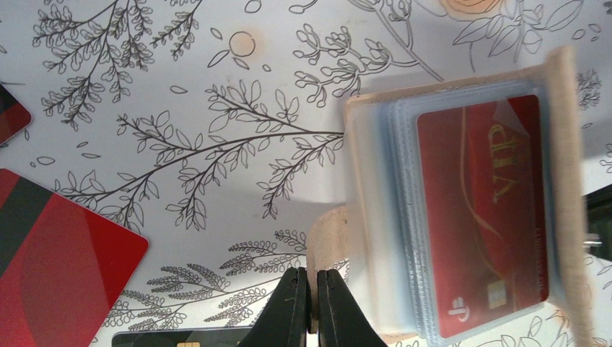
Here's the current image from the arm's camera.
(1) Quick question, how long is the card seen at x=478, y=139? A rough figure will do. Tell me briefly.
Solution: Probably 76 millimetres.
